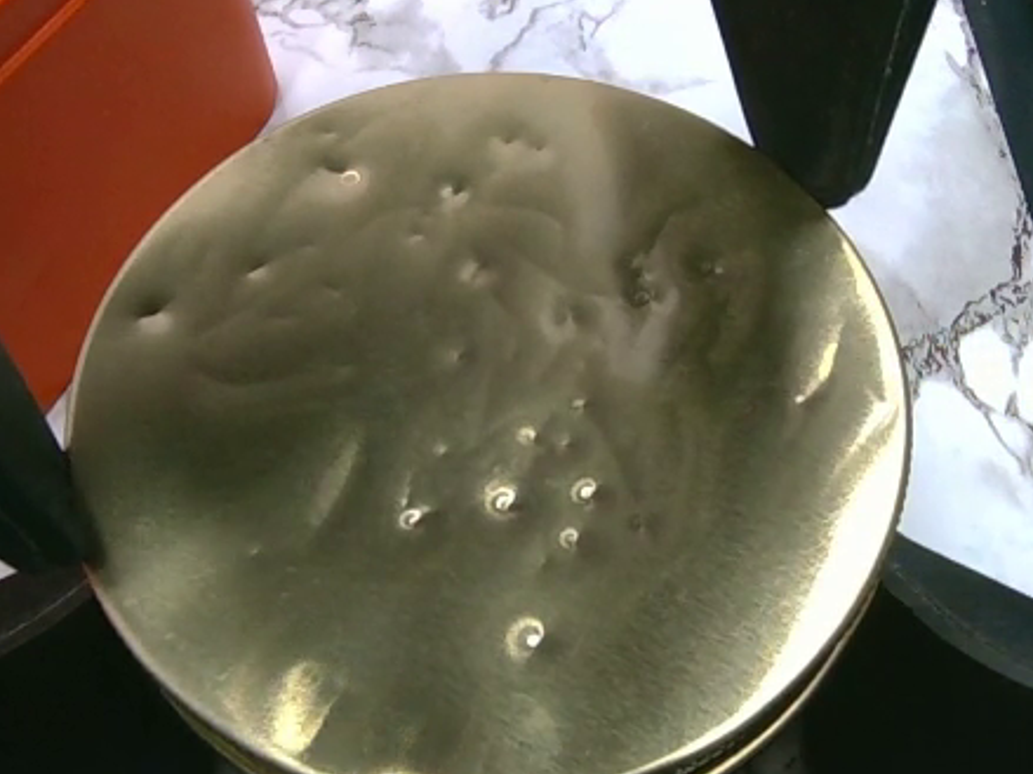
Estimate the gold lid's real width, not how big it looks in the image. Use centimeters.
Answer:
7.8
